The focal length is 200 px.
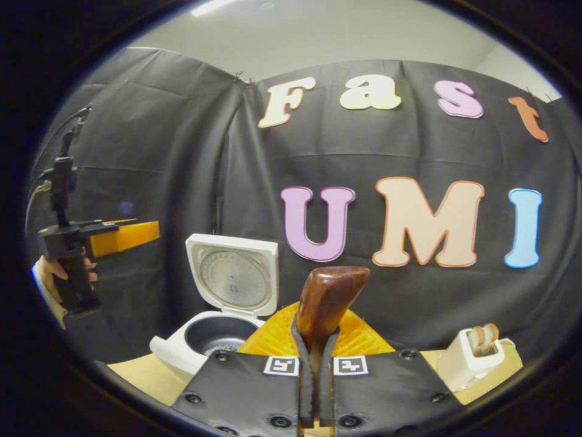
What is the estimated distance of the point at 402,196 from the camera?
51.2 cm

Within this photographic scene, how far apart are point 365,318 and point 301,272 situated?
0.300 metres

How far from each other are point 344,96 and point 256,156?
463 millimetres

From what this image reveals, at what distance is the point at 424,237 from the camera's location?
47.7cm

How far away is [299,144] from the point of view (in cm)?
69.6

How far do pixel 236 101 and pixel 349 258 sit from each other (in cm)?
100.2

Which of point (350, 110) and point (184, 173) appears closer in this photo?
point (350, 110)

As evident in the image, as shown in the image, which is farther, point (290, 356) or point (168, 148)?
point (168, 148)

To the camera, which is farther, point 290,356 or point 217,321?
point 217,321

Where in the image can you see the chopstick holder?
(471,358)

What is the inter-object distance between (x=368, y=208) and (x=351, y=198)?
0.063 metres

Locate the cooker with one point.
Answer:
(177, 352)

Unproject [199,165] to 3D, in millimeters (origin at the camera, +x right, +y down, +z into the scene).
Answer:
(-405, -259, 752)

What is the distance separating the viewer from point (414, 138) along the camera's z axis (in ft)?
1.604

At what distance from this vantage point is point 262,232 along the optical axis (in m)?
0.756

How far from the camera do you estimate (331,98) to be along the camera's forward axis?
0.638 metres

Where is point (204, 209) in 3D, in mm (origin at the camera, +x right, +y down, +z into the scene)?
(-369, -46, 764)

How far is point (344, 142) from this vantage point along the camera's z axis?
23.81 inches

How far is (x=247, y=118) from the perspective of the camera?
811mm

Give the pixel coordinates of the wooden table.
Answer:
(134,373)
